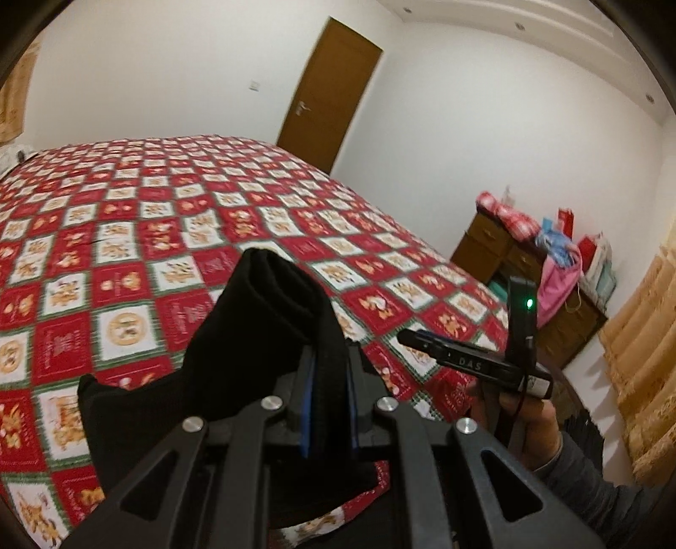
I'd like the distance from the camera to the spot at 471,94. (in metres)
Around 1.621 metres
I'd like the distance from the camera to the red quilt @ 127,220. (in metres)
Around 0.395 metres
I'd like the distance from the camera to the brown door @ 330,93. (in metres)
Around 2.254 metres
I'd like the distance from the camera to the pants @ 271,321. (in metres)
Around 0.123 metres
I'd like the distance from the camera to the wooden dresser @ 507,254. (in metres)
Around 1.385 metres
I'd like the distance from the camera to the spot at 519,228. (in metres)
Around 1.258 metres
